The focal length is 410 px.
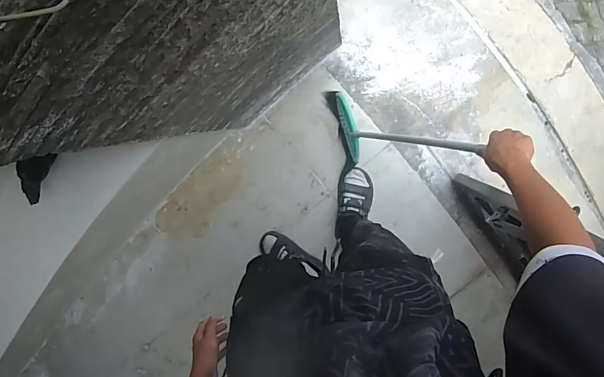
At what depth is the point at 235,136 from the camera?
136.0 cm

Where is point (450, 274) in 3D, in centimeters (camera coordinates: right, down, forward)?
(53.2, 30.5, 138.0)

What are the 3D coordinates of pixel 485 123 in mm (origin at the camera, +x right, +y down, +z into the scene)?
(662, -243, 1372)

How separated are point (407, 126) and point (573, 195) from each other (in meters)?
0.773

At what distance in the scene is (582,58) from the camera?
1.380 meters

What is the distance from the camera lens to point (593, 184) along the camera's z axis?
140.0cm

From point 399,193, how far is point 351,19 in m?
0.634

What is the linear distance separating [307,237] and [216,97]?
71.8 cm

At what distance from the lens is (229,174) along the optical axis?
53.28 inches

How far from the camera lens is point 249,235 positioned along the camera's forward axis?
1.377 metres

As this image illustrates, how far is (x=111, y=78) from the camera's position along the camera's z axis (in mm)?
417

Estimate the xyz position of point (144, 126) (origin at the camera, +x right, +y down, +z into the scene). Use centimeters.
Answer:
(-25.7, -10.4, 62.9)

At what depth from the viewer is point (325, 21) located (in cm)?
92.1

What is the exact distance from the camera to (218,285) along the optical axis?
141.1cm

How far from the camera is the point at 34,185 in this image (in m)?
0.765
